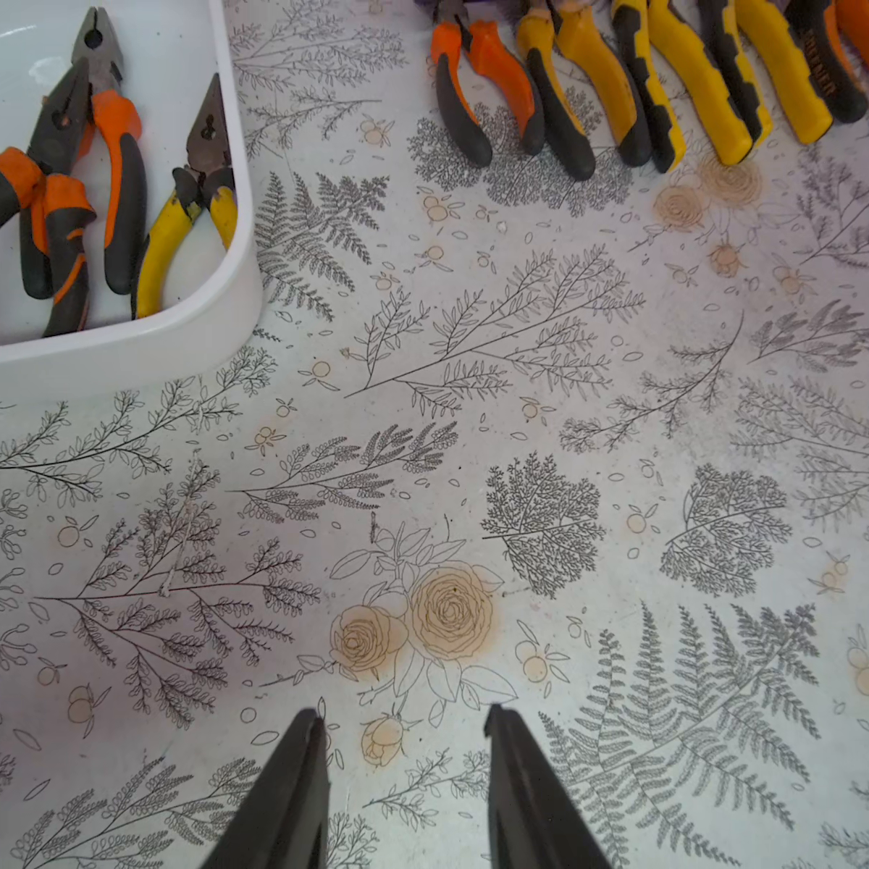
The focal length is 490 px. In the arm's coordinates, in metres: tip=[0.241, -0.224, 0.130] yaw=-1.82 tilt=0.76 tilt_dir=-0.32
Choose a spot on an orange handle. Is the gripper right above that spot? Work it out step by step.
Orange handle: at (865, 25)
Where the gripper would land: (403, 660)
Gap right in the picture ≈ 0.279 m
Gap up in the picture ≈ 0.338 m
Picture right, in the arm's axes = (cos(yaw), sin(yaw)) = (cos(-1.82), sin(-1.82)) = (-0.247, -0.969)
Picture up, in the arm's axes = (-sin(yaw), cos(yaw)) = (0.969, -0.247)
Move = gap right × picture right + gap up × picture up = 0.279 × (-0.247, -0.969) + 0.338 × (0.969, -0.247) = (0.259, -0.354) m
New position = tip + move = (0.241, -0.224) + (0.259, -0.354) = (0.500, -0.578) m
Length of the move = √(0.259² + (-0.354)²) = 0.439 m
Lined up (within 0.02 m)? 0.439 ≥ 0.02, so no
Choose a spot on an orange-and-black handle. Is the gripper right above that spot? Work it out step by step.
Orange-and-black handle: at (11, 176)
Where the gripper would land: (403, 660)
Gap right in the picture ≈ -0.176 m
Gap up in the picture ≈ 0.192 m
Picture right, in the arm's axes = (cos(yaw), sin(yaw)) = (cos(-1.82), sin(-1.82)) = (-0.247, -0.969)
Picture up, in the arm's axes = (-sin(yaw), cos(yaw)) = (0.969, -0.247)
Move = gap right × picture right + gap up × picture up = -0.176 × (-0.247, -0.969) + 0.192 × (0.969, -0.247) = (0.230, 0.123) m
New position = tip + move = (0.241, -0.224) + (0.230, 0.123) = (0.471, -0.101) m
Length of the move = √(0.230² + 0.123²) = 0.261 m
Lined up (within 0.02 m)? 0.261 ≥ 0.02, so no
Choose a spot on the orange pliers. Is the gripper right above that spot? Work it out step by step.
Orange pliers: at (460, 38)
Where the gripper would land: (403, 660)
Gap right in the picture ≈ 0.027 m
Gap up in the picture ≈ 0.299 m
Picture right, in the arm's axes = (cos(yaw), sin(yaw)) = (cos(-1.82), sin(-1.82)) = (-0.247, -0.969)
Picture up, in the arm's axes = (-sin(yaw), cos(yaw)) = (0.969, -0.247)
Move = gap right × picture right + gap up × picture up = 0.027 × (-0.247, -0.969) + 0.299 × (0.969, -0.247) = (0.283, -0.100) m
New position = tip + move = (0.241, -0.224) + (0.283, -0.100) = (0.524, -0.324) m
Length of the move = √(0.283² + (-0.100)²) = 0.300 m
Lined up (within 0.02 m)? 0.300 ≥ 0.02, so no
